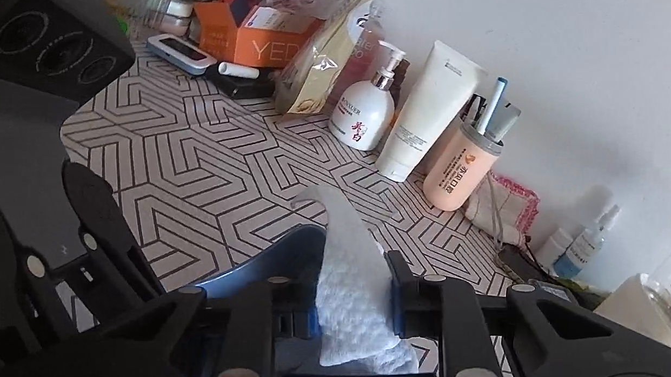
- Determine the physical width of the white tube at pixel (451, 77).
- ~5.9 centimeters
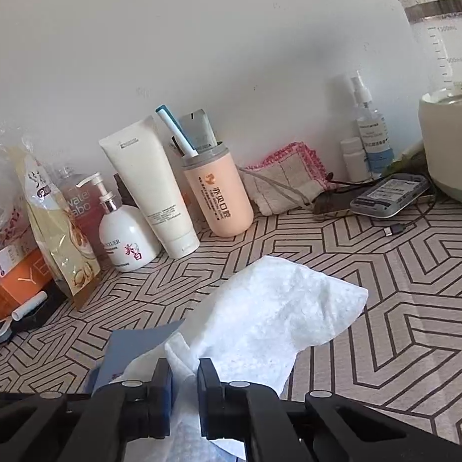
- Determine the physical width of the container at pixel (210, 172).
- ~6.0 centimeters
